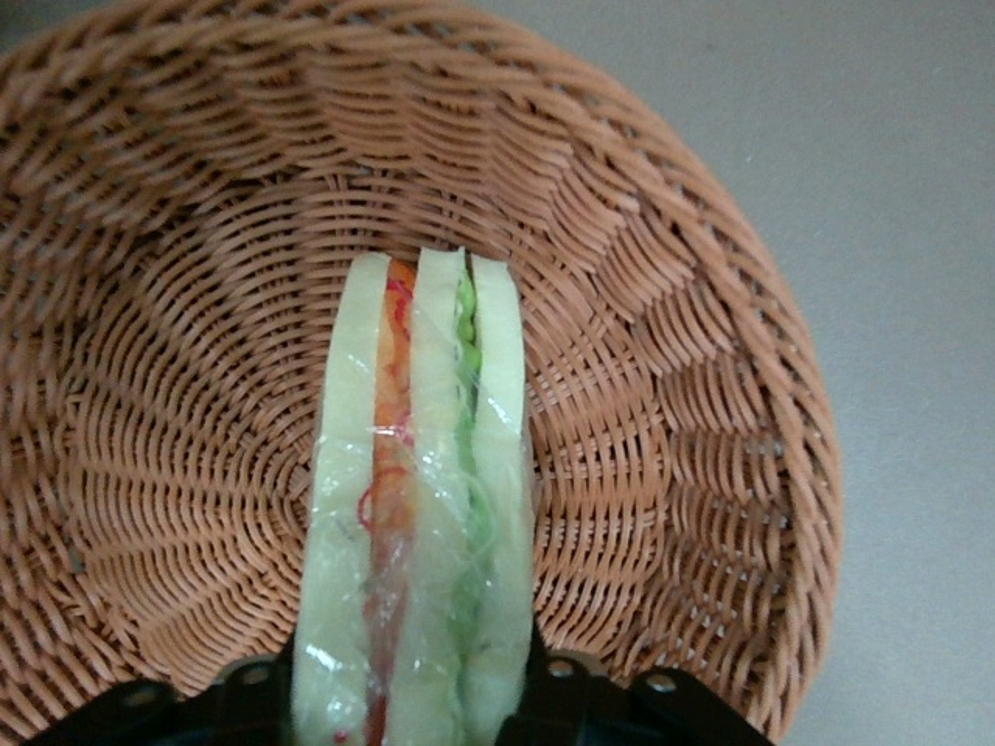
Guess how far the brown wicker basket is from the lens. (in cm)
18.4 cm.
